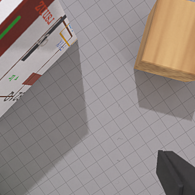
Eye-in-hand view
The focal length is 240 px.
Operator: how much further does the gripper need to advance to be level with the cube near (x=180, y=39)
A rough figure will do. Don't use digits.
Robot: forty-one millimetres
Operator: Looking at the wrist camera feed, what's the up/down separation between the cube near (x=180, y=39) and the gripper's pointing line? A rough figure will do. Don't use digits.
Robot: up by forty-five millimetres
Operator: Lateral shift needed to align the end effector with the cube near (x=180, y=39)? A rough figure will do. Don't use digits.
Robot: right by fifty-six millimetres
